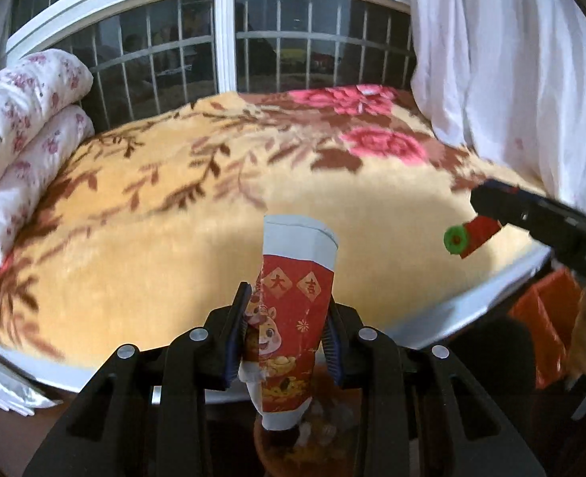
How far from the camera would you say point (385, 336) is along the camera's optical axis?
0.246 feet

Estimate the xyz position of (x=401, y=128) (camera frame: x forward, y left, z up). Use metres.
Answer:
(0.557, -0.290, 0.285)

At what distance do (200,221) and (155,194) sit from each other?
0.12 metres

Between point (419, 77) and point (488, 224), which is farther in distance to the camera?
point (419, 77)

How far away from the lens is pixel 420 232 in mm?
251

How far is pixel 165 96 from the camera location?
0.67 metres

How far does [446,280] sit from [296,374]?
20.7 cm

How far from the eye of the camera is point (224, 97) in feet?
1.95

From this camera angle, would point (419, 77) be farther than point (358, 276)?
Yes

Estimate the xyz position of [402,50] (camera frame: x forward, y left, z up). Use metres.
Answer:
(0.713, -0.458, 0.758)

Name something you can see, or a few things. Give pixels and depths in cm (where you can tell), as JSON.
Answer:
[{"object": "yellow floral blanket", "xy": [211, 194], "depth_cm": 31.7}, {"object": "barred window", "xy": [227, 50]}, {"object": "toy", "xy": [470, 238], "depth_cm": 13.4}]

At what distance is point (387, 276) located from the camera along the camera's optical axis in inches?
8.28

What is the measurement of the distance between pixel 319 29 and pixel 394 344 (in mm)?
941

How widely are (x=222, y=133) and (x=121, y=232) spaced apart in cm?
31.8

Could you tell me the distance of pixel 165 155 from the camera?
0.39 metres

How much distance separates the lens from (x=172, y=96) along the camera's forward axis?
2.215 feet

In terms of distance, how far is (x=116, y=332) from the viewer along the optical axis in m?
0.16

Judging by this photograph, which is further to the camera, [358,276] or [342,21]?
[342,21]
